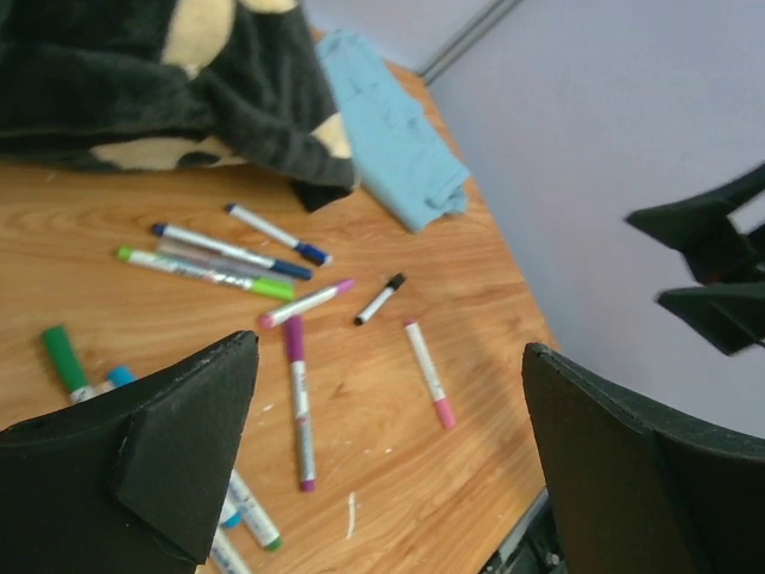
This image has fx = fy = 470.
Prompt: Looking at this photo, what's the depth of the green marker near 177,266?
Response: approximately 34.2 cm

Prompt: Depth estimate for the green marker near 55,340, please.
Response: approximately 26.6 cm

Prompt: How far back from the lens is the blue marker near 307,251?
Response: approximately 44.6 cm

